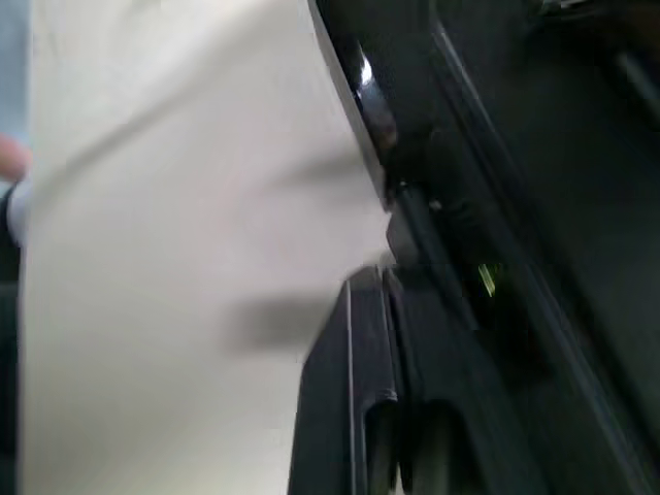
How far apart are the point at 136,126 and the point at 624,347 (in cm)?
14.9

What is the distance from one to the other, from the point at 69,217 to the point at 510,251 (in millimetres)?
134

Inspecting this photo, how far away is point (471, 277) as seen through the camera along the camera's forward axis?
81 millimetres

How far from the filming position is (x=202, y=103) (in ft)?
0.46

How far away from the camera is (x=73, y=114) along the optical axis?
148 millimetres

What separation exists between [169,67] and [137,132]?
0.03 metres

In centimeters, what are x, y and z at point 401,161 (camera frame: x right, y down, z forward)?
(1.7, -1.9, 9.0)

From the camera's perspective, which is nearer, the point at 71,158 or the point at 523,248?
the point at 523,248

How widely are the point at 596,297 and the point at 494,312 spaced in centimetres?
1.7

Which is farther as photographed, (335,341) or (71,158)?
(71,158)

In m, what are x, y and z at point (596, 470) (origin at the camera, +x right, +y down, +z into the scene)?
(0.042, 0.035, 0.062)

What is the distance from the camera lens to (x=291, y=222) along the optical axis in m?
0.12

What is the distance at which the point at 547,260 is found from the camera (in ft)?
0.24

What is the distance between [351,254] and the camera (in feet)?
0.37

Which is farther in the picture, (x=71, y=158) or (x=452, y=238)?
(x=71, y=158)

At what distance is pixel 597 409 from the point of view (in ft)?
0.20

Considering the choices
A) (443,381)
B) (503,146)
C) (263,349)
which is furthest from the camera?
(263,349)

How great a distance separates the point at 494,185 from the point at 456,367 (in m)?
0.04

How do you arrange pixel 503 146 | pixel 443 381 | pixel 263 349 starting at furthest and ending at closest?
pixel 263 349 → pixel 503 146 → pixel 443 381

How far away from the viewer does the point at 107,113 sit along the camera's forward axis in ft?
0.48

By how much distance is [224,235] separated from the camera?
0.12 m

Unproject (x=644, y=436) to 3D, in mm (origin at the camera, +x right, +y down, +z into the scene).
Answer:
(48, 29, 61)
